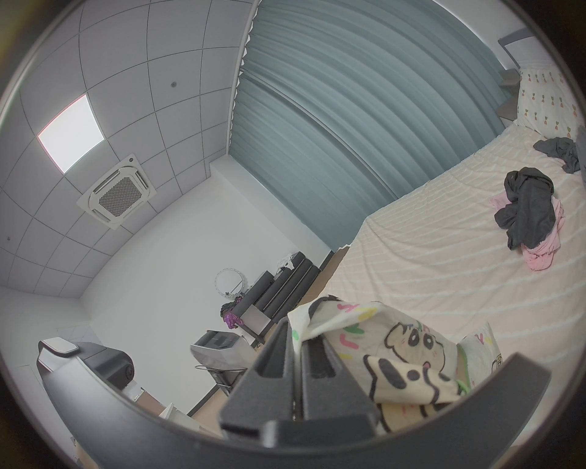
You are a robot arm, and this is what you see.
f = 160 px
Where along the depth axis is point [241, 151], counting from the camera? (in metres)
2.618
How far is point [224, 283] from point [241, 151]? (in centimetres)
237.0
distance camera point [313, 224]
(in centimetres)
278.9
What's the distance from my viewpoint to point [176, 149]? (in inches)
71.3
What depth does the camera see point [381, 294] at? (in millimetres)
672
